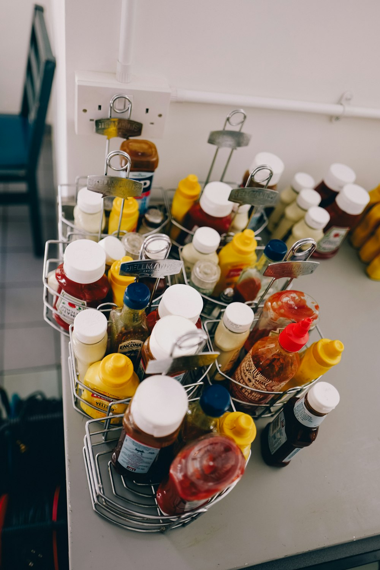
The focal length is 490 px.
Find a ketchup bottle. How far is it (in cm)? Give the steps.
Position in the image: (200, 474)
Endpoints: (160, 508), (235, 444)
Span in pixels = sqrt((235 - 160)^2 + (508 - 444)^2) = 99 px
Real span: about 10.4 cm
Depth = focal length * real span / span in pixels = 490 * 10.4 / 99 = 51.5 cm
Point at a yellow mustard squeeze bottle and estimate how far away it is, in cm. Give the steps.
Position in the image: (109, 385)
Endpoints: (91, 417), (125, 355)
Span in pixels = sqrt((125 - 91)^2 + (417 - 355)^2) = 71 px
Real span: about 8.6 cm
Depth = focal length * real span / span in pixels = 490 * 8.6 / 71 = 59.4 cm
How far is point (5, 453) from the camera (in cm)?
90.6
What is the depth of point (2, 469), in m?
0.90
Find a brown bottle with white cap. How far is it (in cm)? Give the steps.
Position in the image: (297, 424)
Endpoints: (264, 460), (332, 386)
Span in pixels = sqrt((332 - 264)^2 + (460 - 386)^2) = 100 px
Real span: about 13.3 cm
Depth = focal length * real span / span in pixels = 490 * 13.3 / 100 = 65.2 cm
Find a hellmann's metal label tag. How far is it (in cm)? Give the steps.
Position in the image: (181, 363)
Endpoints: (145, 370), (218, 355)
Span in pixels = sqrt((218 - 145)^2 + (370 - 355)^2) = 75 px
Real span: about 8.0 cm
Depth = focal length * real span / span in pixels = 490 * 8.0 / 75 = 52.3 cm
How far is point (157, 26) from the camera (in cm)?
71.6
